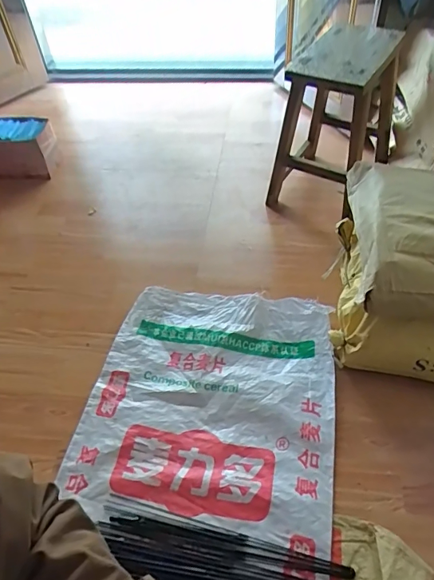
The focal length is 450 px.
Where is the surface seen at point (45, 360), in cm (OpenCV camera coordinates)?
(-50.9, 20.9, 133.2)

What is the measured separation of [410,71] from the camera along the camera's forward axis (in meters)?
1.561

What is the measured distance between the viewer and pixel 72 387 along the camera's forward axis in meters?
1.244

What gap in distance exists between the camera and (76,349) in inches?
53.06

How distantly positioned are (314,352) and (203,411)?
1.139 feet

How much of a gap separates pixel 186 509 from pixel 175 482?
6.3 cm

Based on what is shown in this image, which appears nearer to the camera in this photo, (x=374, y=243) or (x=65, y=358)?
(x=374, y=243)

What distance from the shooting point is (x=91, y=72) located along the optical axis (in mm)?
2406

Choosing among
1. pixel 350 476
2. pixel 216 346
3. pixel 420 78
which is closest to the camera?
pixel 350 476

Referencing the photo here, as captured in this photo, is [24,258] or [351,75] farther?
[24,258]

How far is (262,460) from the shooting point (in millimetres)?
1067

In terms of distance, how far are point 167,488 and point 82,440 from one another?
0.831 feet

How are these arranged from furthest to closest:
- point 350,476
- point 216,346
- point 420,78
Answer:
point 420,78
point 216,346
point 350,476

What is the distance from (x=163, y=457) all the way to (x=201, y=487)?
12.2 centimetres

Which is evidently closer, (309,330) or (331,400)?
(331,400)

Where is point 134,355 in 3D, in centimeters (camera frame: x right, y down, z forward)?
(-23.8, 19.0, 129.7)

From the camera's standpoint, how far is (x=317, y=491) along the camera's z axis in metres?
1.014

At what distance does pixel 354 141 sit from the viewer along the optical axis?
1.395 metres

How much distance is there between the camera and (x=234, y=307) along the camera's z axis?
1.367 m

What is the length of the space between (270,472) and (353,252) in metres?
0.632

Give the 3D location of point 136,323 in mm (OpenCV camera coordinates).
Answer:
(-242, 102, 1357)

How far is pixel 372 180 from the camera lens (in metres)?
1.197

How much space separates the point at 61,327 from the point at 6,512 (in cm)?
123.8
